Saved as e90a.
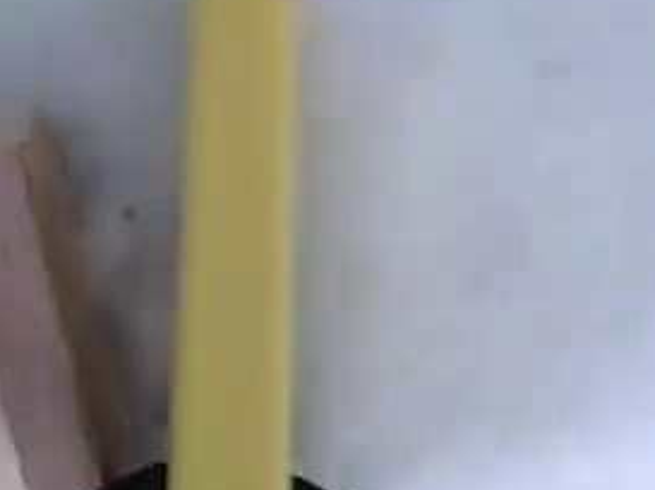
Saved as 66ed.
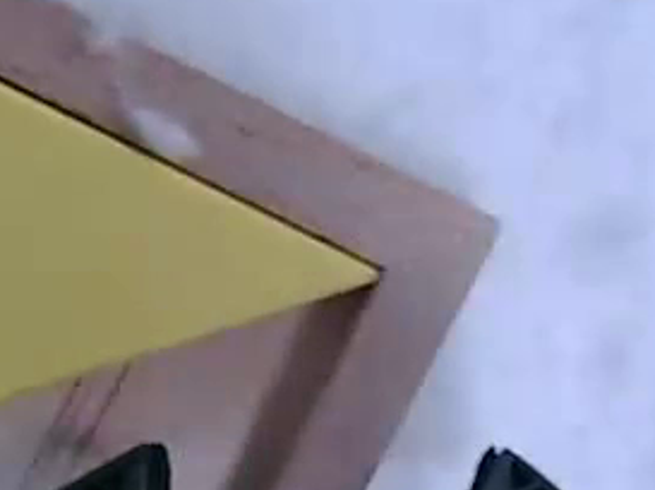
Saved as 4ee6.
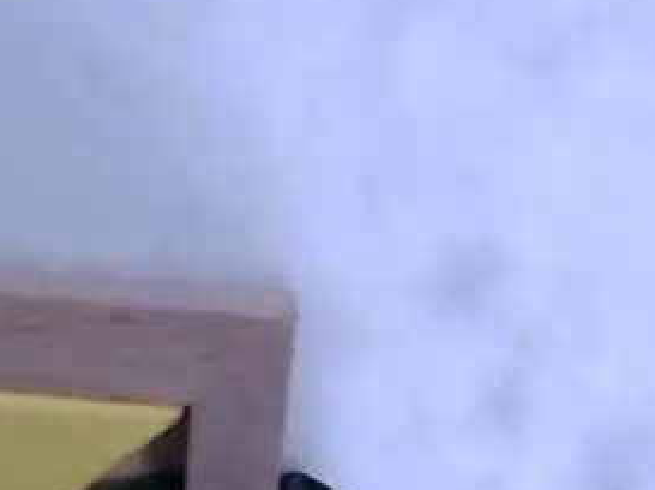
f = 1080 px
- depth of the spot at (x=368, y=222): 110 mm.
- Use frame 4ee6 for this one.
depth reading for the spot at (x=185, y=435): 116 mm.
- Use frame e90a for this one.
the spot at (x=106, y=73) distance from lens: 102 mm.
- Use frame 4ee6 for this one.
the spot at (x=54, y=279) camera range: 110 mm.
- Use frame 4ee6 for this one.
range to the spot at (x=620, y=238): 111 mm.
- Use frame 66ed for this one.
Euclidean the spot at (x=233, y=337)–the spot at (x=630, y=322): 47 mm.
